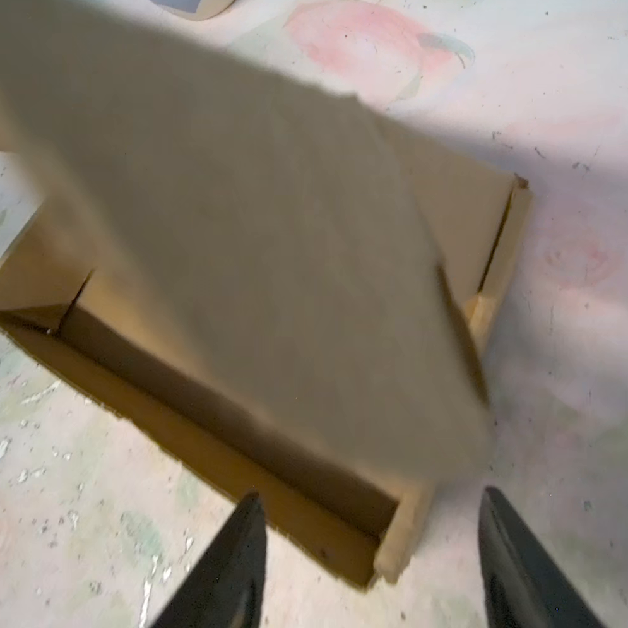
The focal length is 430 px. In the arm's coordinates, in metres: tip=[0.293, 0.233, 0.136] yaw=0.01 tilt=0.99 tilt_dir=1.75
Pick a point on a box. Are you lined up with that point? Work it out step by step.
Box: at (352, 517)
Going straight down, the gripper lands at: (429, 513)
Gap right in the picture ≈ -0.038 m
Gap up in the picture ≈ -0.002 m
Picture right, in the arm's axes = (cos(yaw), sin(yaw)) = (cos(0.01), sin(0.01)) = (1.000, 0.010)
Picture up, in the arm's axes = (-sin(yaw), cos(yaw)) = (-0.010, 1.000)
Move = gap right × picture right + gap up × picture up = -0.038 × (1.000, 0.010) + (-0.002) × (-0.010, 1.000) = (-0.038, -0.002) m
New position = tip + move = (0.293, 0.233) + (-0.038, -0.002) = (0.255, 0.231) m
Distance to move = √((-0.038)² + (-0.002)²) = 0.038 m
Lined up (within 0.02 m)? 0.038 ≥ 0.02, so no
